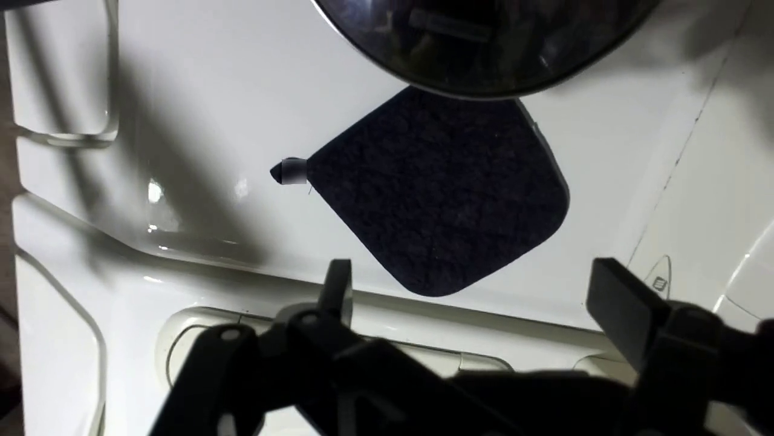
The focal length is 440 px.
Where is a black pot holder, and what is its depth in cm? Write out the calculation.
Position in the image: (436, 176)
Endpoints: (356, 235), (534, 131)
Apparent size = sqrt((534 - 356)^2 + (235 - 131)^2) = 206 px
Physical size ≈ 16.1 cm
Depth = focal length * physical size / apparent size = 440 * 16.1 / 206 = 34.4 cm
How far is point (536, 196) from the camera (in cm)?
35.7
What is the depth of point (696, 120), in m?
0.345
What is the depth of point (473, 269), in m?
0.380
